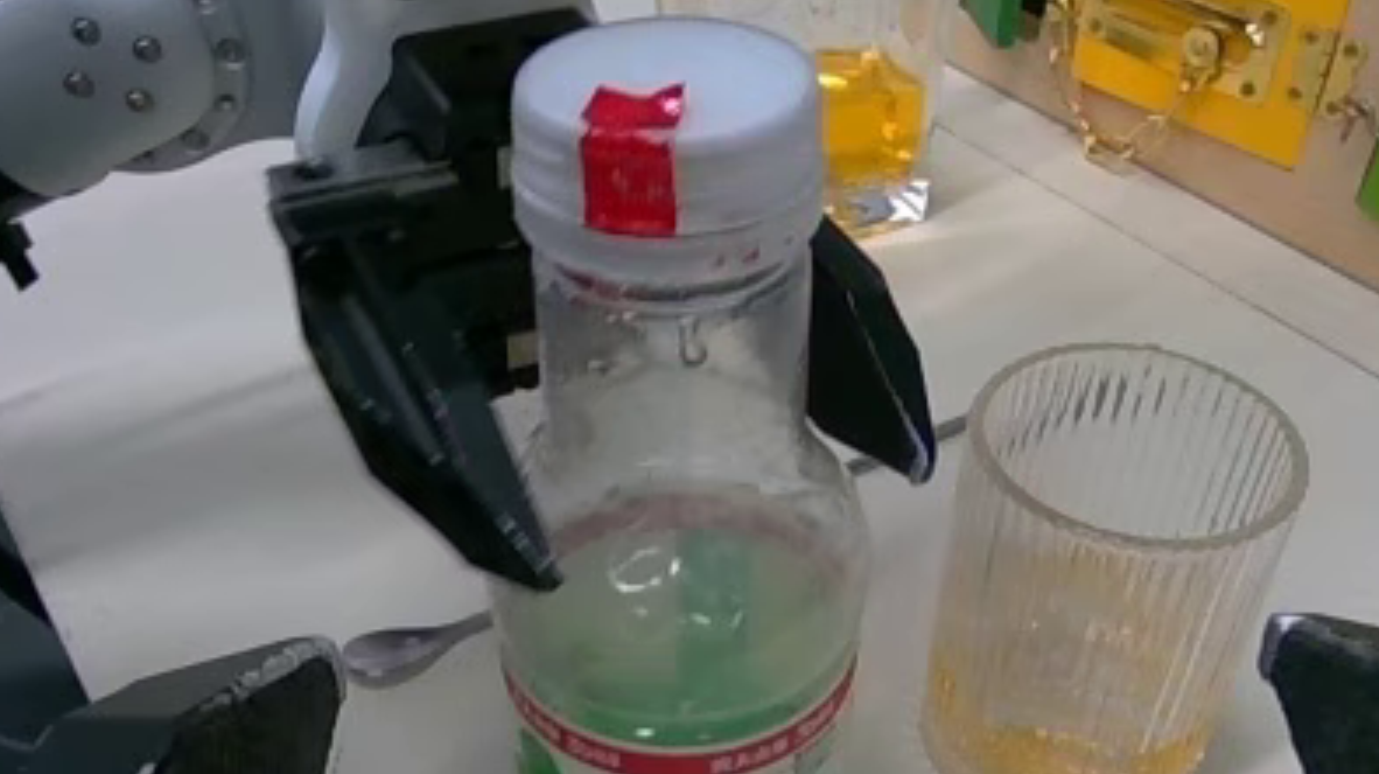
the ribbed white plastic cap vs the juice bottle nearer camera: ribbed white plastic cap
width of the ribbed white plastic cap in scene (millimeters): 37
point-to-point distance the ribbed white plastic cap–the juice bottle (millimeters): 98
